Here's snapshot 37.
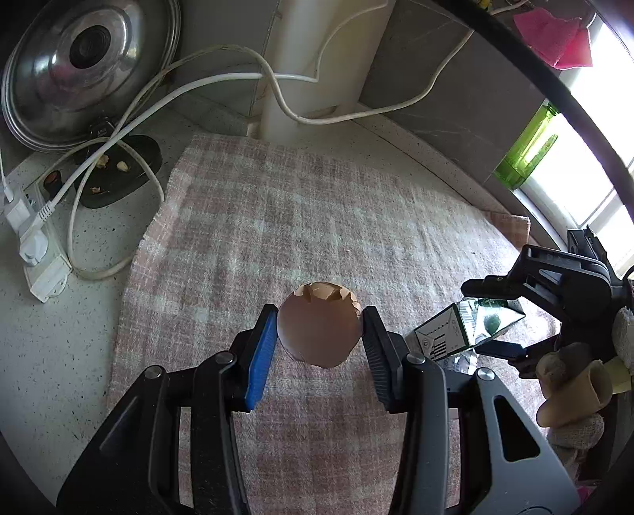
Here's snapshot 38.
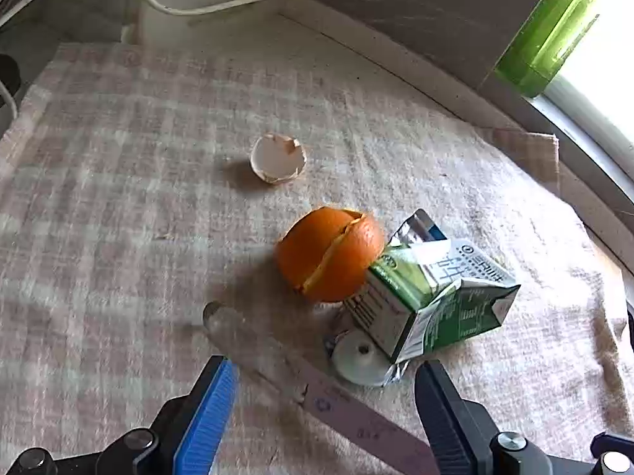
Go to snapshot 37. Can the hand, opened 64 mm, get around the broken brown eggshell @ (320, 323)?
yep
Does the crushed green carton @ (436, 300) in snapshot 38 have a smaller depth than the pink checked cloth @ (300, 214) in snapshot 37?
yep
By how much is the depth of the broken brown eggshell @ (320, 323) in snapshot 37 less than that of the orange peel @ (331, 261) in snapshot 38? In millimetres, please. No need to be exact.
106 mm
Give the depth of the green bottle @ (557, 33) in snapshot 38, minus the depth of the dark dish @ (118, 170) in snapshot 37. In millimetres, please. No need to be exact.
181 mm
